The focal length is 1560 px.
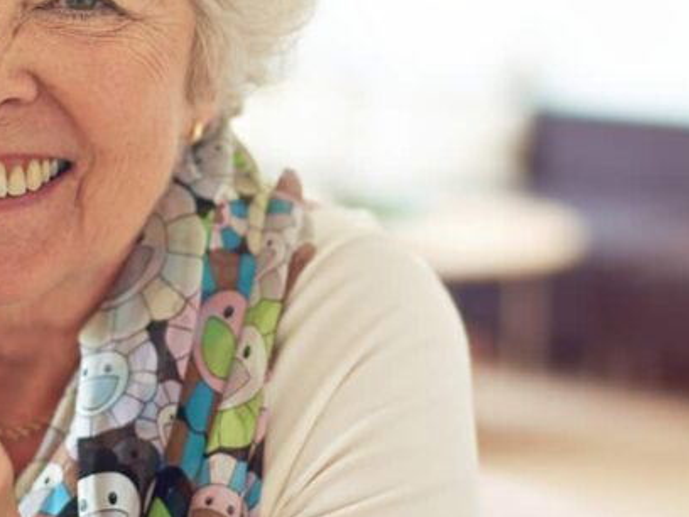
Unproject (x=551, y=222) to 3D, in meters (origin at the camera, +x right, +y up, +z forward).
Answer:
(0.81, 0.15, 6.22)

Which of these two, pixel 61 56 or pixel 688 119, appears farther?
pixel 688 119

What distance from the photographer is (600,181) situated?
7268 mm

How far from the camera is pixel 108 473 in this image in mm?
1122

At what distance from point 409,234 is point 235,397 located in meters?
4.70

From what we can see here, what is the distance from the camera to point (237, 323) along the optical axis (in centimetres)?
120

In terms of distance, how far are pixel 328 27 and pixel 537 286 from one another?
99.0 inches

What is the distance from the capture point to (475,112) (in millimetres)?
7342

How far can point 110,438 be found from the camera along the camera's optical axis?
113 centimetres

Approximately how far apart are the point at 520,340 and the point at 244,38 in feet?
17.9

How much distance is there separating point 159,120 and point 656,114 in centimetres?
666

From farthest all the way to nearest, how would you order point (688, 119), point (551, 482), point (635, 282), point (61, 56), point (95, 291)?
point (688, 119) → point (635, 282) → point (551, 482) → point (95, 291) → point (61, 56)

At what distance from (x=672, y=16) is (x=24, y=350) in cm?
668

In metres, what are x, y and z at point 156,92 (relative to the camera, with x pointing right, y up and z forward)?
(-0.13, 0.12, 1.09)

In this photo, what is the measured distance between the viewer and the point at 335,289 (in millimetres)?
1216

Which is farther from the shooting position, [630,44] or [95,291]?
[630,44]

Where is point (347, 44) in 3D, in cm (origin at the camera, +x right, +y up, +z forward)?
(1, 116, 841)

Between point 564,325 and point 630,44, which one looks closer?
point 564,325

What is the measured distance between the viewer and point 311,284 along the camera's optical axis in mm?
1226

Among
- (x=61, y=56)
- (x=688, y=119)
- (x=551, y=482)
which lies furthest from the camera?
(x=688, y=119)

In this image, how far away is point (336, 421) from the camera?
1.15 m

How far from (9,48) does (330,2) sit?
7.57m

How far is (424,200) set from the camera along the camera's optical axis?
646cm
